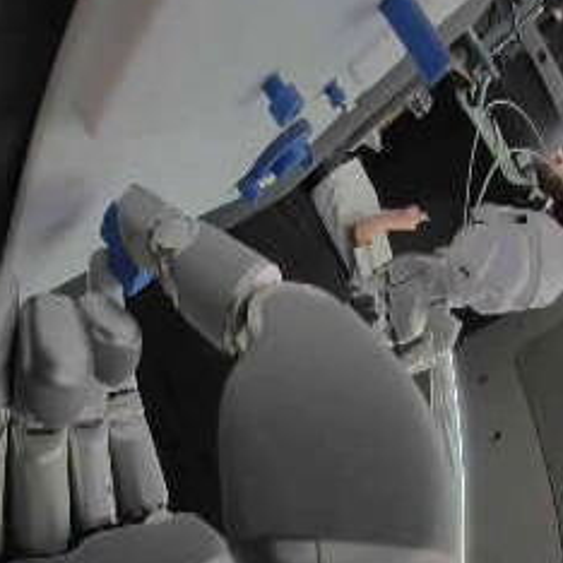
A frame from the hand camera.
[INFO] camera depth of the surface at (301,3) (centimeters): 8.9
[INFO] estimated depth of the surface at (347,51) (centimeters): 18.7
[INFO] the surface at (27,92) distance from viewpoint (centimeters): 5.7
